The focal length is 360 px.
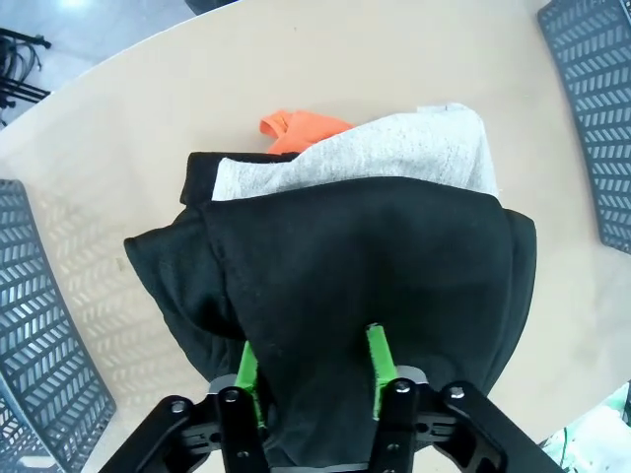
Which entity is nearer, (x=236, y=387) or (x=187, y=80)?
(x=236, y=387)

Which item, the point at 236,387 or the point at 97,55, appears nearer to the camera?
the point at 236,387

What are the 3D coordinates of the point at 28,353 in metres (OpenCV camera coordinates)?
(-0.243, 0.099, 0.221)

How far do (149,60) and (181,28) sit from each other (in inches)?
1.64

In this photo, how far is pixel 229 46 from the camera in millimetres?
272

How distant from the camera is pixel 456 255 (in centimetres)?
12.8

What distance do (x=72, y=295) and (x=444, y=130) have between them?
1.166ft

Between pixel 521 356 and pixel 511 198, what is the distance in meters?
0.174

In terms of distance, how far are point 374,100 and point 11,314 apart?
1.189 feet

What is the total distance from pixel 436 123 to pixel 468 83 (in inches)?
7.91

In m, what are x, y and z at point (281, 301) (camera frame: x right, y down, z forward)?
(-0.011, 0.022, 0.119)

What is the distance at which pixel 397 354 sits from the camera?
14.0 cm

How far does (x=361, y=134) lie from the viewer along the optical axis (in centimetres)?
12.5

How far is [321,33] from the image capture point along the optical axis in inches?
10.76

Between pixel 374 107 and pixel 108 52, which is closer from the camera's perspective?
pixel 374 107

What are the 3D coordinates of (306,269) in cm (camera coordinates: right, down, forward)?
(-0.3, 1.1, 12.0)

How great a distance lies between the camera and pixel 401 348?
0.456 feet

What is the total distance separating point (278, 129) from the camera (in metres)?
0.251

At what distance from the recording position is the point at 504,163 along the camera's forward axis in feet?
0.973

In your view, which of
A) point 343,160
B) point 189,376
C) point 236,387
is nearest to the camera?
point 236,387

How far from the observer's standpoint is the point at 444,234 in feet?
0.413

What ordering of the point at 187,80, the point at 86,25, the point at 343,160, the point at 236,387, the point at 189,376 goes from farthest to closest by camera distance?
the point at 86,25 → the point at 189,376 → the point at 187,80 → the point at 343,160 → the point at 236,387

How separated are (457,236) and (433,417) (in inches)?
2.62
